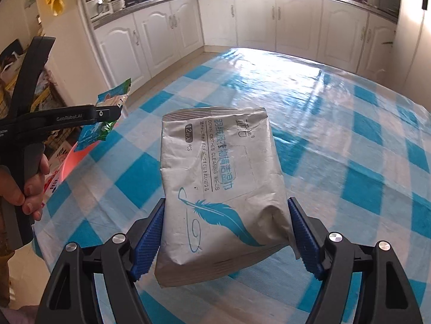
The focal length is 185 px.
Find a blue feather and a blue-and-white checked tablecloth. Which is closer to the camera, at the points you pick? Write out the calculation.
Blue feather: at (223, 216), depth ≈ 9.9 cm
Blue-and-white checked tablecloth: at (363, 147), depth ≈ 19.7 cm
Compare the depths: 9.9 < 19.7
Closer to the camera: blue feather
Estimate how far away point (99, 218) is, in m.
0.15
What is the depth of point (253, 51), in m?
0.41
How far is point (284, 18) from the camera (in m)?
1.25
